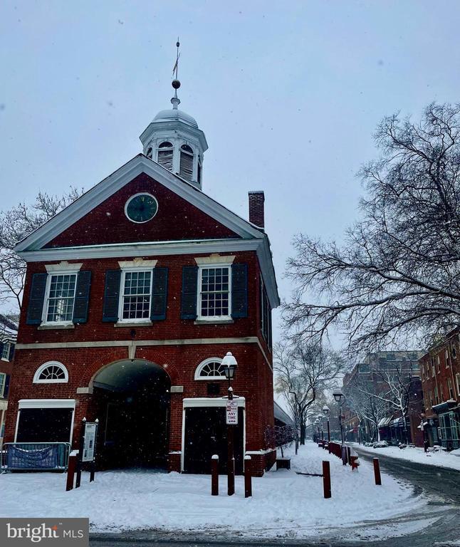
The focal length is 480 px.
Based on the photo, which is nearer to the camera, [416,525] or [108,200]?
[416,525]

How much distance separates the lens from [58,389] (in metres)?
17.4

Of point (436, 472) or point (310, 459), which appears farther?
point (310, 459)

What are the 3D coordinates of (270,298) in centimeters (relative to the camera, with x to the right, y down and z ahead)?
(215, 131, 2556)

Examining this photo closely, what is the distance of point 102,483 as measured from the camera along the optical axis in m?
13.6

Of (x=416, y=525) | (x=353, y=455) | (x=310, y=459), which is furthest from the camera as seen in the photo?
(x=310, y=459)

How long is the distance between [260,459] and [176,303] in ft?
20.2

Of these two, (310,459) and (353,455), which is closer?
(353,455)

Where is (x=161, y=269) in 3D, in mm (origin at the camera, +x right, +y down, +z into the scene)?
(-2599, -148, 18094)

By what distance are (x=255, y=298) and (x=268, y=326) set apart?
646 cm

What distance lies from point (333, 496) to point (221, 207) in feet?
35.0

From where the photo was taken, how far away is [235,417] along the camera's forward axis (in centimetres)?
1226

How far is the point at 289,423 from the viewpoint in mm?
42812

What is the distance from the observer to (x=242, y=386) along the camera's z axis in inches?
645

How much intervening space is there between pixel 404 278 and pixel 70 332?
490 inches

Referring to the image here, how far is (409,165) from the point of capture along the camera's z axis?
58.5 ft

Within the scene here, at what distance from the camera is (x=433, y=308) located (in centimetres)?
1631

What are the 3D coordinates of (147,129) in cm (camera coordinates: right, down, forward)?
(-427, -743, 2464)

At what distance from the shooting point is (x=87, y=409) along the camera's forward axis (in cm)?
1714

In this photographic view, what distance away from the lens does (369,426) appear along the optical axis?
237 feet

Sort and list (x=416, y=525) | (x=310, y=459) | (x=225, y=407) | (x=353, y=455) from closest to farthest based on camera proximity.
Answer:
(x=416, y=525) → (x=225, y=407) → (x=353, y=455) → (x=310, y=459)

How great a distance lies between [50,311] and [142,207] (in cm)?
544

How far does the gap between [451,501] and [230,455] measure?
5668 mm
